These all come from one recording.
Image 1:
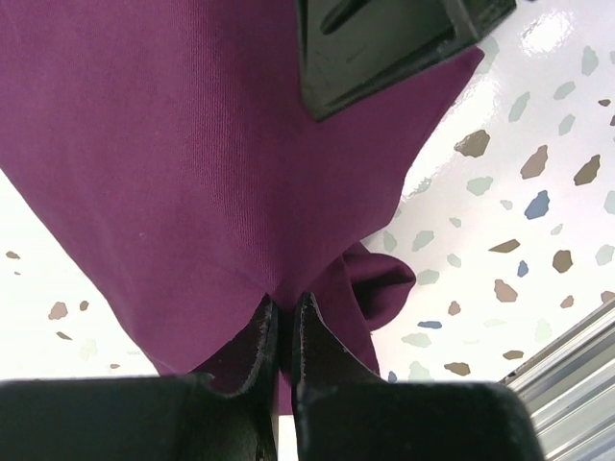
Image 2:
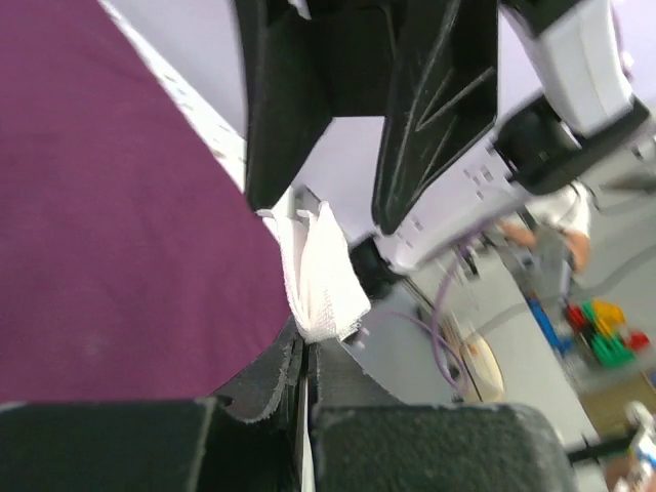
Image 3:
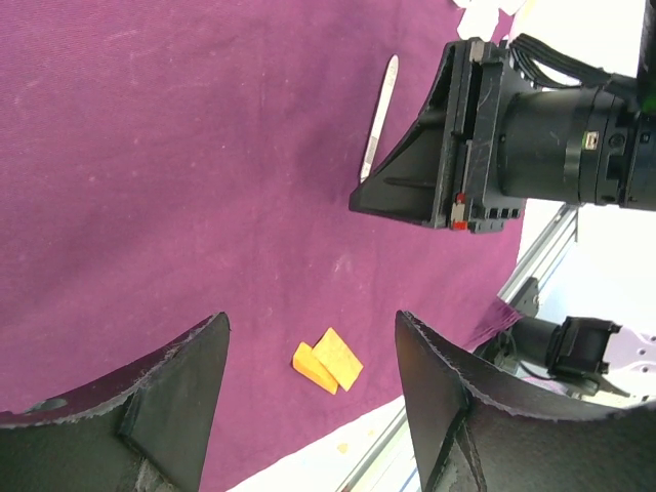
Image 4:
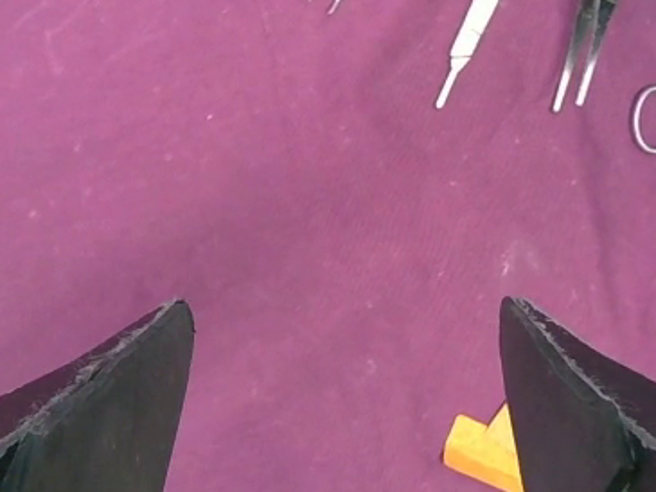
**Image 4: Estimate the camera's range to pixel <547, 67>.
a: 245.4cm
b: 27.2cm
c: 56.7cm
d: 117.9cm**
b

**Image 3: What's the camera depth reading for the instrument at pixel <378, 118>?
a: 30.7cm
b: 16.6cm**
a

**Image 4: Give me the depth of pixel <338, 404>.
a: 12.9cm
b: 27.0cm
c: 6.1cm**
b

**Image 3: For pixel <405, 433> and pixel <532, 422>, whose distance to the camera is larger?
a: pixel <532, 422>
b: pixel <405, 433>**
b

